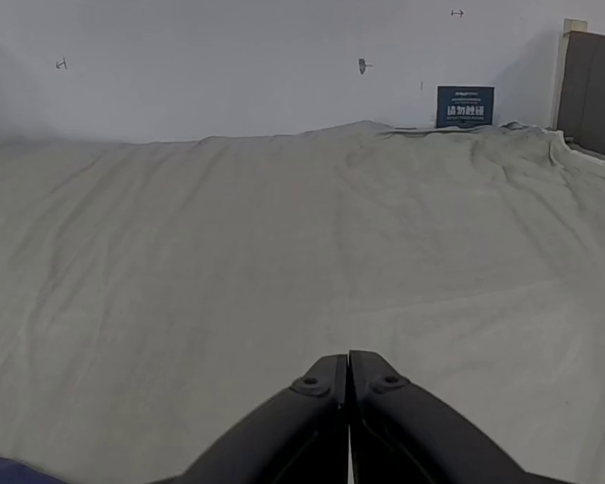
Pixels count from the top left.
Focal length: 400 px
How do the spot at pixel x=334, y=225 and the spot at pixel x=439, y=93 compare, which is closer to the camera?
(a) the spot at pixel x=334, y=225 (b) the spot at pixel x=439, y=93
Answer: a
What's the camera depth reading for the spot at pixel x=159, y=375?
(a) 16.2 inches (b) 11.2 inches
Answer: a
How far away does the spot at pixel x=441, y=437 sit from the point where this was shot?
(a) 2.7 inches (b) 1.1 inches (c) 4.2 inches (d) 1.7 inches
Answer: a
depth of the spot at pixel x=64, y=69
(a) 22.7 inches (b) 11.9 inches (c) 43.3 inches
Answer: c
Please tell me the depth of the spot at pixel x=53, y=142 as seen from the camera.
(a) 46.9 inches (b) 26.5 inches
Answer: a
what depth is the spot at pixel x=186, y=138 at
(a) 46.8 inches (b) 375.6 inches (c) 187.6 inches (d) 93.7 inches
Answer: a
